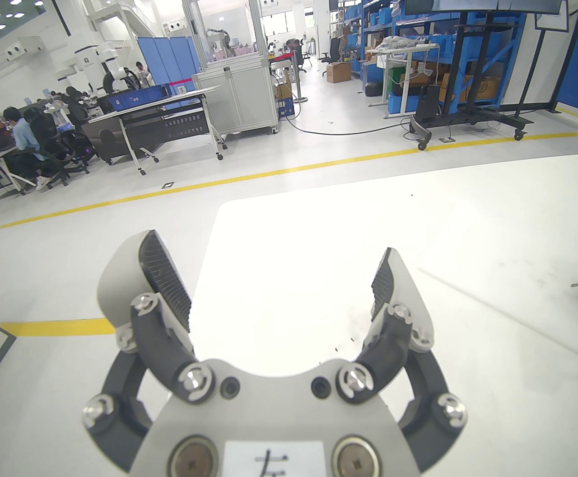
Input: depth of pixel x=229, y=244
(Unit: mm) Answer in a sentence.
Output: The estimated depth of pixel x=229, y=244 from the camera is 413 mm.
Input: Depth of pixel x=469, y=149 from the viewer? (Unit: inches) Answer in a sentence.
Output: Pixel x=469, y=149 has a depth from the camera of 73.7 in.
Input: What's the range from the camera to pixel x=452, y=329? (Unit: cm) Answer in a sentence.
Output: Pixel x=452, y=329 sits 24.8 cm from the camera.
